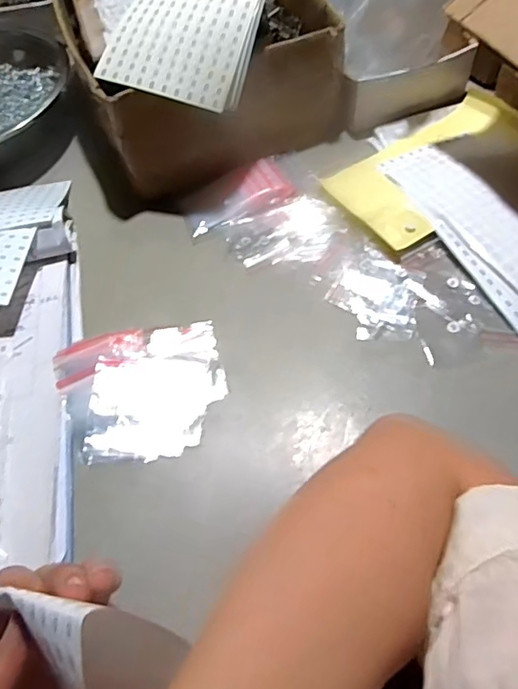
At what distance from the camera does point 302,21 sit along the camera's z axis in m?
0.556

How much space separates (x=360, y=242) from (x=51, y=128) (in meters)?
0.392

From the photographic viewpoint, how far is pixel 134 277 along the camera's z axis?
0.501 metres

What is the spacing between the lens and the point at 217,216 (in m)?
0.525

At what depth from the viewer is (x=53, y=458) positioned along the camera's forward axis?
0.425 meters

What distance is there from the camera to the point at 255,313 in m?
0.479

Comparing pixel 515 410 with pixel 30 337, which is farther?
pixel 30 337

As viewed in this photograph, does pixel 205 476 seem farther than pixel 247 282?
No

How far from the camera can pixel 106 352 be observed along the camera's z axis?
0.452m

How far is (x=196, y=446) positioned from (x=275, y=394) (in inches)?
2.87

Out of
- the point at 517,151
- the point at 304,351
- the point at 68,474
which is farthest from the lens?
the point at 517,151

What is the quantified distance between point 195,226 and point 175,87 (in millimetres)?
137

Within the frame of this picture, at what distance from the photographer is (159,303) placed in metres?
0.486

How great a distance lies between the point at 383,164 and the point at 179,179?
21.8 centimetres

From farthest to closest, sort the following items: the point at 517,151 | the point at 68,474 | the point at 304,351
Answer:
1. the point at 517,151
2. the point at 304,351
3. the point at 68,474

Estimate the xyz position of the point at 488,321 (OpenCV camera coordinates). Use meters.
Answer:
(0.195, -0.024, 0.455)

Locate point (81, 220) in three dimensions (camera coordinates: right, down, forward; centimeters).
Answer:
(-18.4, -13.3, 54.2)

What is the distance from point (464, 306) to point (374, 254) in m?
0.091

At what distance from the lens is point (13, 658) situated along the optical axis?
0.289 metres

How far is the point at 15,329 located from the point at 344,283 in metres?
0.296

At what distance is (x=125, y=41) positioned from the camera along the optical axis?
0.451 m

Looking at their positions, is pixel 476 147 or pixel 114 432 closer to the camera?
pixel 114 432

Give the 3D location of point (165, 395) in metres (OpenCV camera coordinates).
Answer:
(-0.075, 0.036, 0.442)
